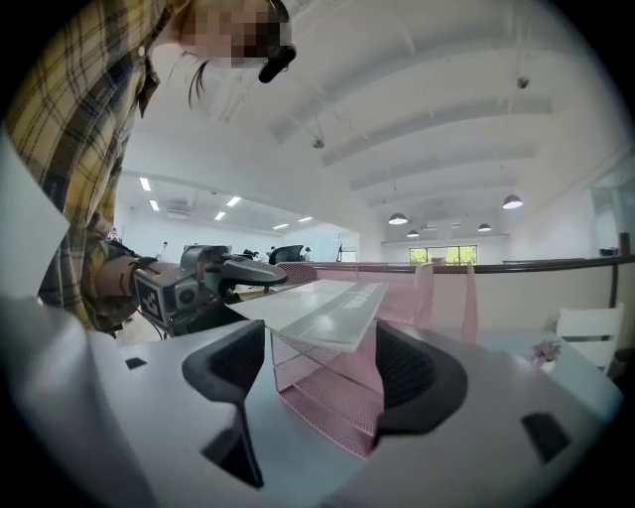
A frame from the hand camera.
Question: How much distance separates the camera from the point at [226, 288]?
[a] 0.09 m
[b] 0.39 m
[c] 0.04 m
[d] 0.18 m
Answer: [d]

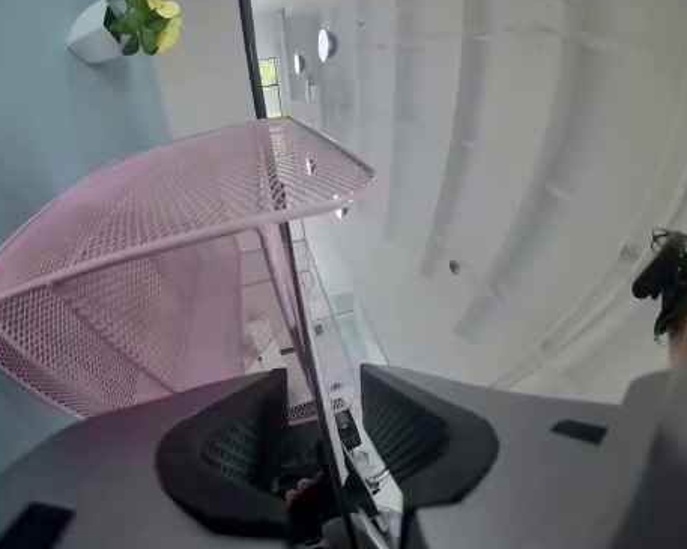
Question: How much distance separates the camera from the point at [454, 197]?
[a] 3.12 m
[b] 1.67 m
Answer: [a]

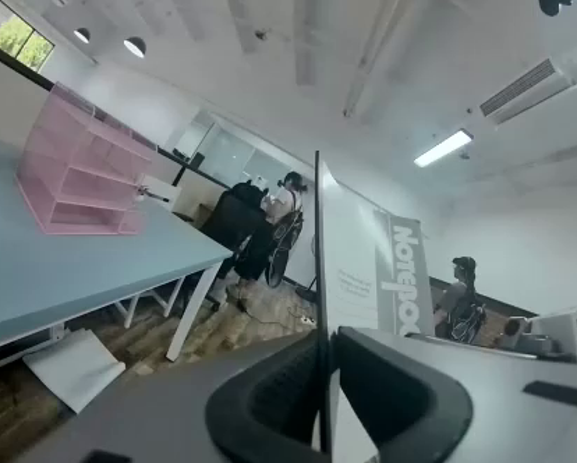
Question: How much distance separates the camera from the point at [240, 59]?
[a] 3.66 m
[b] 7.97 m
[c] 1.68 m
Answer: [a]

